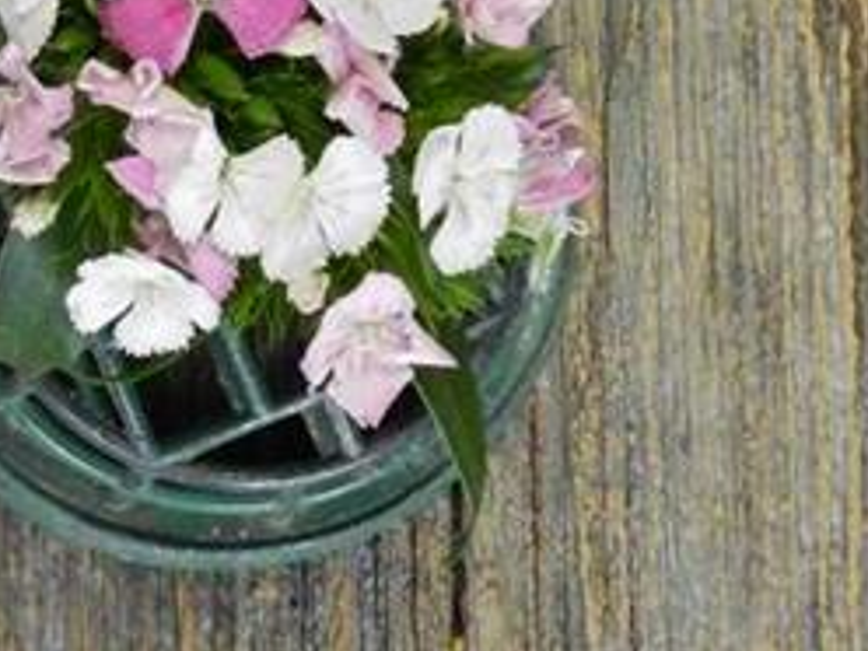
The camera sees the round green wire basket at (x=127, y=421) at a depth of 0.56 m.
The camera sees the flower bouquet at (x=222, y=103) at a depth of 0.51 m.
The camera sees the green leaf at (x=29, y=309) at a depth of 0.53 m.
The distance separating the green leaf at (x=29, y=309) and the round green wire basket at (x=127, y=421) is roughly 0.04 m.
